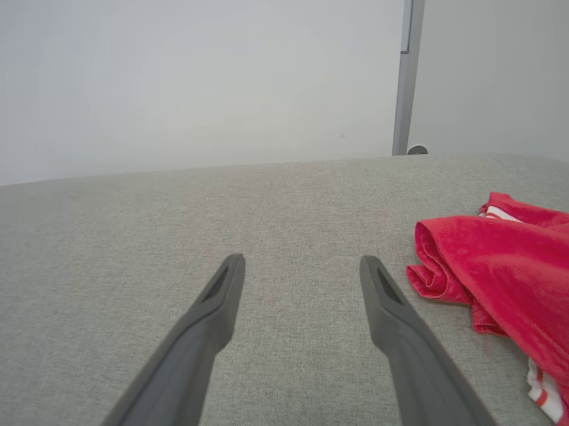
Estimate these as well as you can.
[request] camera to the point at (395, 194) longer than camera to the point at (531, 309)? Write 1 for yes and 0 for no.
[reply] 1
[request] Estimate how far from the lens the point at (524, 107) is. Answer in cm.
[reply] It's roughly 56.1 cm from the lens.
[request] Of the two, the point at (541, 90) and the point at (325, 307), which is closest to the camera?
[reply] The point at (325, 307), it seems.
[request] Estimate the camera's range to the point at (116, 124). Answer in cm.
[reply] Maybe 66.1 cm.
